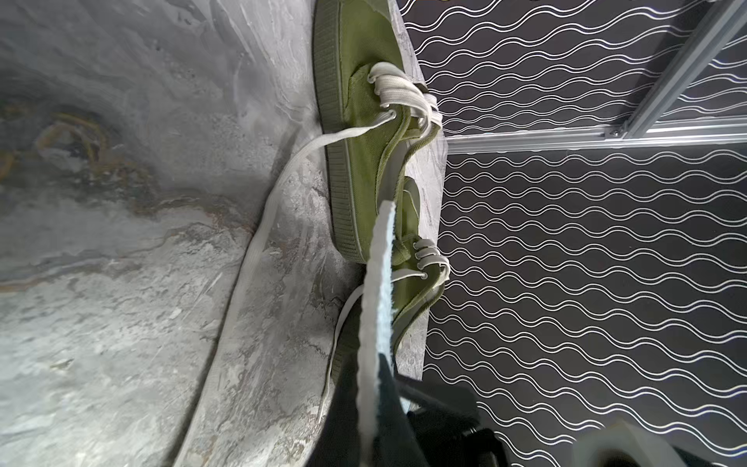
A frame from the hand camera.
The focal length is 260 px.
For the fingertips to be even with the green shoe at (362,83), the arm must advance 18.1 centimeters.
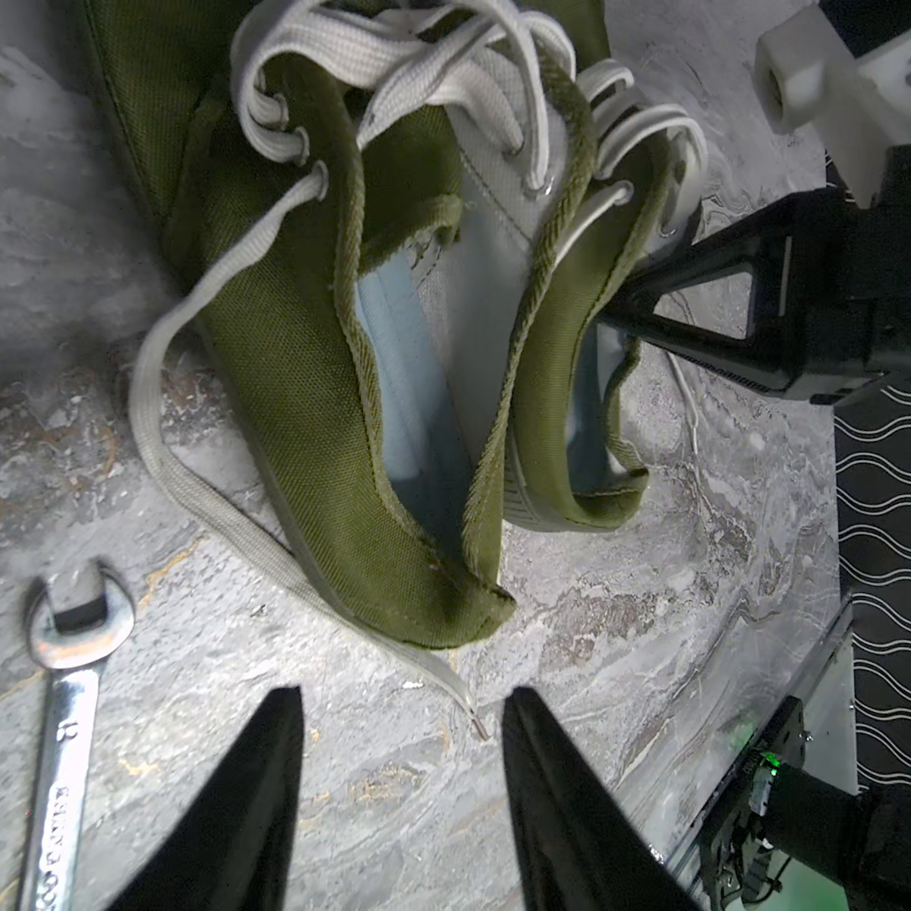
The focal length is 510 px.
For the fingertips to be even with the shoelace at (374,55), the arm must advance 7.6 centimeters.
